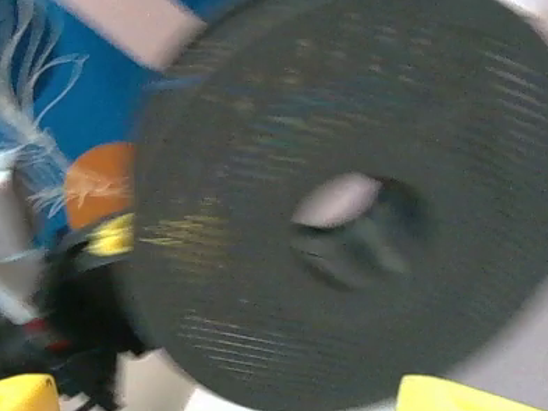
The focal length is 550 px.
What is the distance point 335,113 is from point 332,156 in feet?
0.055

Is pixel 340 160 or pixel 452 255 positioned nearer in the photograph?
pixel 340 160

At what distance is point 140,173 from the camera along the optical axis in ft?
0.614

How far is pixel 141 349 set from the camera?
0.278 meters

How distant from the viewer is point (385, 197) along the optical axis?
23.7 centimetres

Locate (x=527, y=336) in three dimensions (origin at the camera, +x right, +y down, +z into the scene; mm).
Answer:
(221, 115, 500)

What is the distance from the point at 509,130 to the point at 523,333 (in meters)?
0.346

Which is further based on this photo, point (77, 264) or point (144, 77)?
point (144, 77)

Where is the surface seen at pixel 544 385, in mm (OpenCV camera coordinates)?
(220, 147, 468)

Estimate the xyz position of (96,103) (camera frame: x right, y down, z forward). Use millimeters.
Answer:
(-254, -146, 764)

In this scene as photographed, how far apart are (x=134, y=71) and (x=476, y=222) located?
2.157 ft

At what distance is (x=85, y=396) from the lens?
0.830 feet

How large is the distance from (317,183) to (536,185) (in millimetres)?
95

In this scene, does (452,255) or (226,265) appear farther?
(452,255)

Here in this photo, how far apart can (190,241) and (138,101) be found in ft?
2.088

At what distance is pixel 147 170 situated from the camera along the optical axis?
185 mm

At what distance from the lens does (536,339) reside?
49.4 centimetres

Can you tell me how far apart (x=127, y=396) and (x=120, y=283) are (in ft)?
2.109

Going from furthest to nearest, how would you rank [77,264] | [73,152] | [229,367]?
[73,152] > [77,264] > [229,367]

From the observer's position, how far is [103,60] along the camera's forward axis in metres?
0.765

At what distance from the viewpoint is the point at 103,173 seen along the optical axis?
777 mm

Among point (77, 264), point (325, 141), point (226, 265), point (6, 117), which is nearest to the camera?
point (325, 141)

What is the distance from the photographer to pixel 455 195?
227 millimetres
